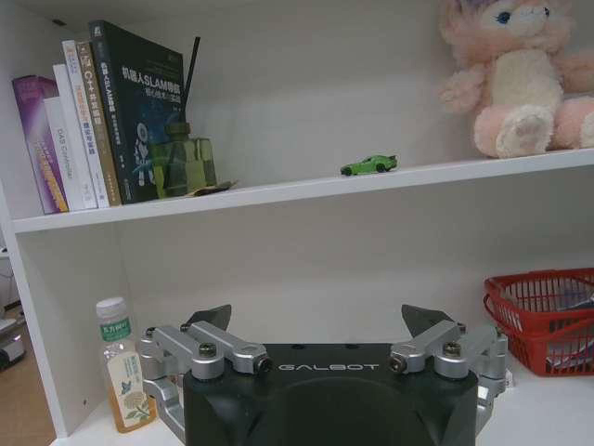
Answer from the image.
Depth reading at the tiny green toy car located at (368, 166) (inches)?

Roughly 20.3 inches from the viewpoint.

Is the spot at pixel (138, 18) nearer to the point the photo was taken from than the books located at (94, 115)?

nope

Which one's further back, the spot at pixel (525, 249) or the pink plush bear located at (520, 75)?

I'd go with the spot at pixel (525, 249).

Depth estimate for the spot at pixel (58, 188), please. (in inches)

That's 22.0 inches.

What's the straight distance from the pink plush bear located at (520, 75) over to the books located at (94, 115) (inches)?

They're about 24.2 inches apart.

Need depth of the spot at pixel (520, 233) from the camera. (in inches)

26.9 inches from the camera.

